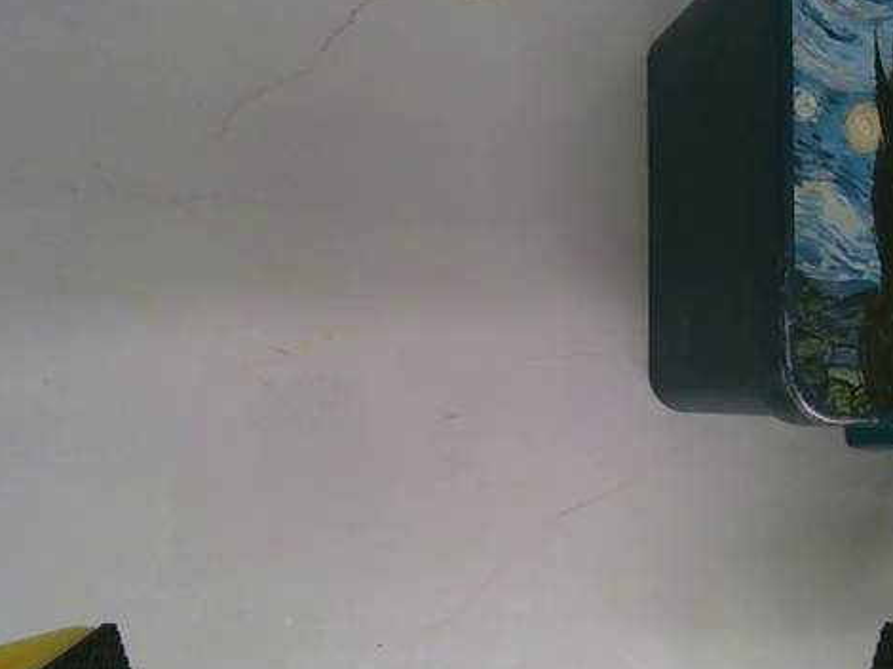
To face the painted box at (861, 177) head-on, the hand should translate 8.5 centimeters right and 4.1 centimeters up.
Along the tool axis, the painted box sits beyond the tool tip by 10.5 centimeters.
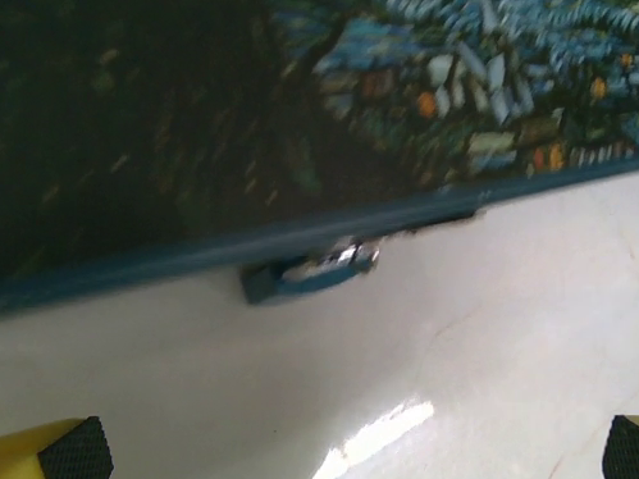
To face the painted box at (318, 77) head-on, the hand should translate 0.5 centimeters left and 6.5 centimeters up.
